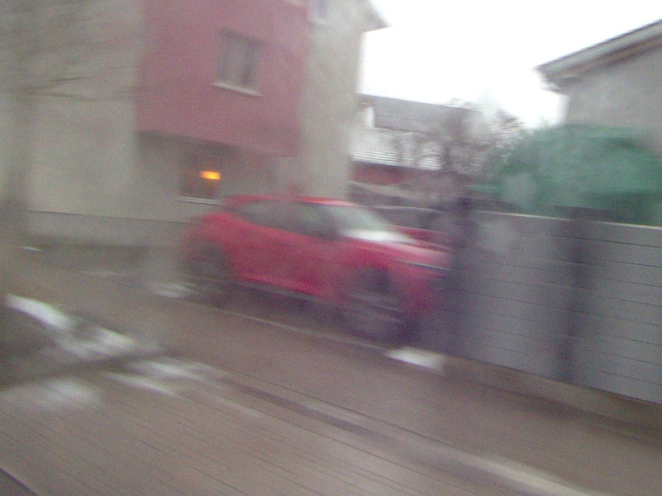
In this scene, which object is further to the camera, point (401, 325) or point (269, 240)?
point (269, 240)

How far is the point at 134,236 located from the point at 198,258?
720 centimetres

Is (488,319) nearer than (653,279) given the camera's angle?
No

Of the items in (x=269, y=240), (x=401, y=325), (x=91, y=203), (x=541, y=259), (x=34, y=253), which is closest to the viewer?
(x=541, y=259)

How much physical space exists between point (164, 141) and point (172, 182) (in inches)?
38.8

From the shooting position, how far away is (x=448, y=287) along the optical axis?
5.56m

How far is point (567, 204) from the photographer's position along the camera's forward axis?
5915 millimetres

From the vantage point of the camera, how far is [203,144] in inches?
611

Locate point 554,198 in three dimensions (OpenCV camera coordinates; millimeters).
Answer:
(2500, -536, 6331)

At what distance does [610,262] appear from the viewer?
460 cm

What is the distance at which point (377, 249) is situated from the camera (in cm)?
704

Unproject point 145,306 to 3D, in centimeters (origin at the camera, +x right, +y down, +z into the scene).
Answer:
(-230, 70, 796)

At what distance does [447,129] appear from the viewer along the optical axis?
20.9m

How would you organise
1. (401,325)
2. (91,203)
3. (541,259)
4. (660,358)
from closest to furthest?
(660,358), (541,259), (401,325), (91,203)

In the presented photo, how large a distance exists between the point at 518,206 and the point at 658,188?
1410mm

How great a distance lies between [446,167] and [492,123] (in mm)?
6297

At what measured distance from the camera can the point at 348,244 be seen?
7221mm

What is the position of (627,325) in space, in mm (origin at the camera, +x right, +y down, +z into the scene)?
(2406, 614, 4517)

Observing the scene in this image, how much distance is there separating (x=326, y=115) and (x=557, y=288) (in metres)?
14.1

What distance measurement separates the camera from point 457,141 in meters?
20.0

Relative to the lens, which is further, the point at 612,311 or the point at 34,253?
the point at 34,253

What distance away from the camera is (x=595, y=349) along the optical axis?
15.2 ft

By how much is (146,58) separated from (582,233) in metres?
12.4
